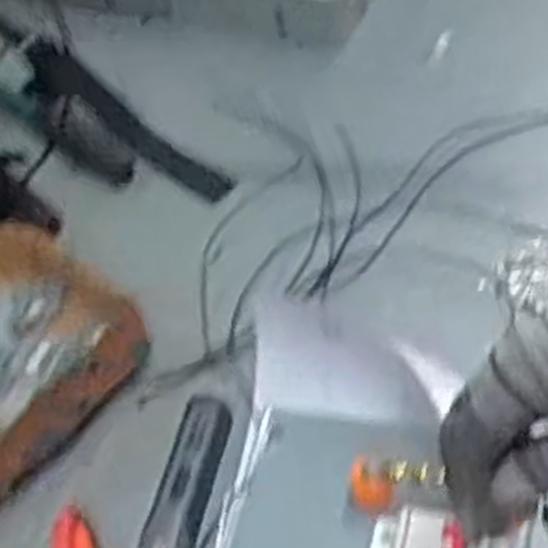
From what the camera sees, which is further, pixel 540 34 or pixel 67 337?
pixel 540 34

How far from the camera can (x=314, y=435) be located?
66.2 cm

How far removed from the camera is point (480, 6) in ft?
3.613

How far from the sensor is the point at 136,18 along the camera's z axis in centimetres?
105.3

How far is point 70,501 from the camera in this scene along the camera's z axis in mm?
670

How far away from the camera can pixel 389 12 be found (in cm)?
107.6

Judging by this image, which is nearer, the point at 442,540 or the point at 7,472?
the point at 442,540

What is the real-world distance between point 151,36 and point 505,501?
78.5cm

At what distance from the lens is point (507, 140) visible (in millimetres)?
828

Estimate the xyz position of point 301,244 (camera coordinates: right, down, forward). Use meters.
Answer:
(0.023, -0.025, 0.790)

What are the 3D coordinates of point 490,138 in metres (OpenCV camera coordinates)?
(0.191, -0.120, 0.830)

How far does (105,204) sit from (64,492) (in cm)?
27.0

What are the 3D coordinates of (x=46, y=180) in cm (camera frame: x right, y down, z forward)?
(-19.5, -8.1, 84.4)

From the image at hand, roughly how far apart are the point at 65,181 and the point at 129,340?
0.211m

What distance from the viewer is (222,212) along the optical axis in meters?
0.817

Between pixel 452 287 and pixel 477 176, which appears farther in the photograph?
pixel 477 176

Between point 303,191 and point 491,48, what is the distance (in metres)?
0.409

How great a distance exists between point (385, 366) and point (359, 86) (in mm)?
507

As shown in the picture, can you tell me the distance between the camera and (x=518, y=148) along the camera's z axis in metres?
0.820

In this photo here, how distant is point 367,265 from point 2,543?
327mm

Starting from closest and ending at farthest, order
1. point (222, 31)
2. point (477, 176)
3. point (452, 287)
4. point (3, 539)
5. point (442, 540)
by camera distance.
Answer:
1. point (442, 540)
2. point (3, 539)
3. point (452, 287)
4. point (477, 176)
5. point (222, 31)

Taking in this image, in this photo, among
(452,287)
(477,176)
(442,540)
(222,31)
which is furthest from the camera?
(222,31)

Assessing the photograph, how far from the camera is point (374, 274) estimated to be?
0.736 m
